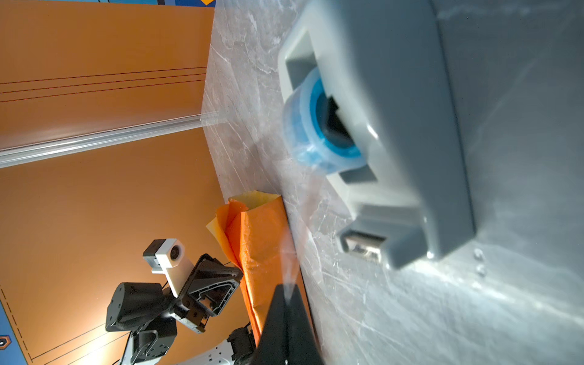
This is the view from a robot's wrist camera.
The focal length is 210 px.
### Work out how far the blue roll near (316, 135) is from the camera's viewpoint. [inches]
3.3 inches

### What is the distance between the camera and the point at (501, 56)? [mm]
74 millimeters

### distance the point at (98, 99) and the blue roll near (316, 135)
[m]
0.712 meters

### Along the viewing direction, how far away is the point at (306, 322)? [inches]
2.8 inches

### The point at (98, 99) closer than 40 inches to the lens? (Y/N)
Y

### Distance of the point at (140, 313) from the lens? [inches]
13.2 inches

